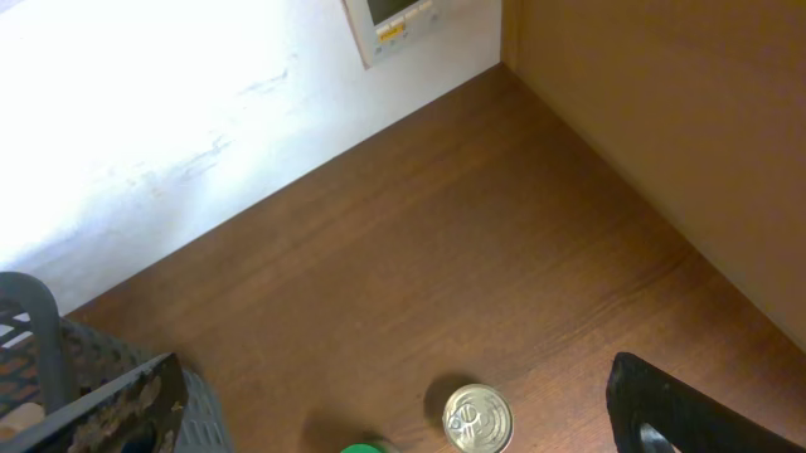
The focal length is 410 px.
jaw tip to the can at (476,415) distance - 0.40 metres.
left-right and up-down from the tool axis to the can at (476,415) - Right 0.08 metres; down 0.30 metres.
